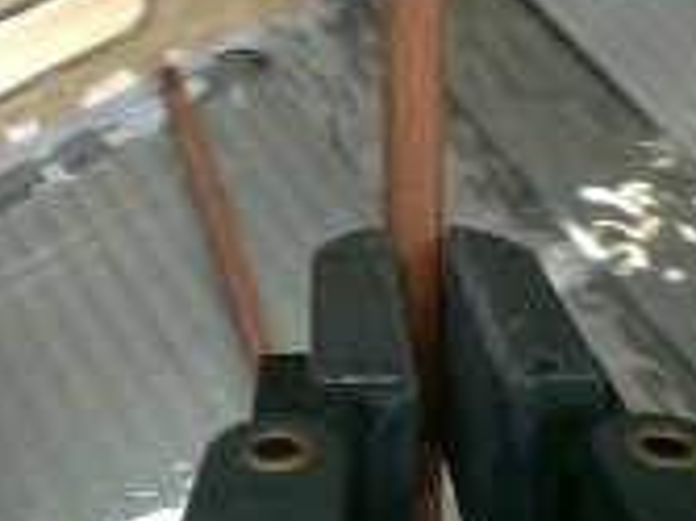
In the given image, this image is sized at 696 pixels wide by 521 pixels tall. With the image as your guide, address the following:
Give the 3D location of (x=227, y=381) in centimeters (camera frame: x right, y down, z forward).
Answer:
(-3.4, 3.4, 25.7)

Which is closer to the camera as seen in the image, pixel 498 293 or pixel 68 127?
pixel 498 293

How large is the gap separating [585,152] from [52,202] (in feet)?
0.525

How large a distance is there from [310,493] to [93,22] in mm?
227

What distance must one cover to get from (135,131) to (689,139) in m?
0.183

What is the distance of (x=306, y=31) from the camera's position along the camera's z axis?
0.268 meters

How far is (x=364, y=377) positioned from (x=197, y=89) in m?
0.242

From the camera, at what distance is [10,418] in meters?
0.249

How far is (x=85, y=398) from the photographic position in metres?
0.253

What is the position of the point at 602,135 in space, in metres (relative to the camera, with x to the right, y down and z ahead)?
(0.064, -0.032, 0.228)

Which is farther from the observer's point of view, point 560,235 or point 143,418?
point 143,418

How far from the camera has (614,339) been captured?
0.671 feet

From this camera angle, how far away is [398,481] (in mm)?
76

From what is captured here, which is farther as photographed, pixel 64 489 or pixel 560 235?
pixel 64 489

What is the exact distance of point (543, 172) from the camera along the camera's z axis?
9.88 inches

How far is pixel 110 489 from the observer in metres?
0.242

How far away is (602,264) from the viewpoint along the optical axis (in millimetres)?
195

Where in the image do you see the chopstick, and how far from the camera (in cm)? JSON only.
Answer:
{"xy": [410, 56], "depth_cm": 9.1}
